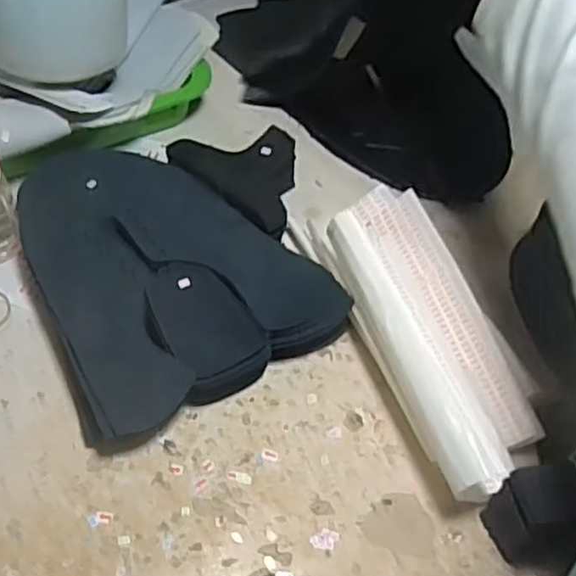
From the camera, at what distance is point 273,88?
0.649 meters

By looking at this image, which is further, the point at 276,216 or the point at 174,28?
the point at 174,28

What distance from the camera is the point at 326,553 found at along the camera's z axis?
39.0 centimetres

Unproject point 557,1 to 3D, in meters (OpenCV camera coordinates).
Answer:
(0.124, -0.134, 0.389)

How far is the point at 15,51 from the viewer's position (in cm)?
54.0

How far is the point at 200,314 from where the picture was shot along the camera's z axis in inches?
17.62

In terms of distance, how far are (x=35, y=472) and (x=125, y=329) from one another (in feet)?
0.373

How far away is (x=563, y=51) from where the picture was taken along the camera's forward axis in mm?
379

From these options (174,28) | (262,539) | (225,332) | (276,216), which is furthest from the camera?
(174,28)

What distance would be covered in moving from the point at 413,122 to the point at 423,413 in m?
0.303

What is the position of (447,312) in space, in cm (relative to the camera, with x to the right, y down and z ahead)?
(10.6, 2.2, 49.8)

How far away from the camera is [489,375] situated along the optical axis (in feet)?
1.524

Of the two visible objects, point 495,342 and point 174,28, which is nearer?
point 495,342

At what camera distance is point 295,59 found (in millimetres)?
597

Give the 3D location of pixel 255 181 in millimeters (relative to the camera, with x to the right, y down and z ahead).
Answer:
(-29, -80, 543)

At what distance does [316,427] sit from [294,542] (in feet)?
0.272

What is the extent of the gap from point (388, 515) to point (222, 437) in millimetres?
115

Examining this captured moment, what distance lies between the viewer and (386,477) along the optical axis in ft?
1.411

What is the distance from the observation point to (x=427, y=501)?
42.2cm

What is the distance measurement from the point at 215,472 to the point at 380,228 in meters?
0.237

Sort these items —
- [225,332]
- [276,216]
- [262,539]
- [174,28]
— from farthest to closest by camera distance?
[174,28]
[276,216]
[225,332]
[262,539]

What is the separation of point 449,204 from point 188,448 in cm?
29.9

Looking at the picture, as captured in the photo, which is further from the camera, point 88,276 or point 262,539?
point 88,276
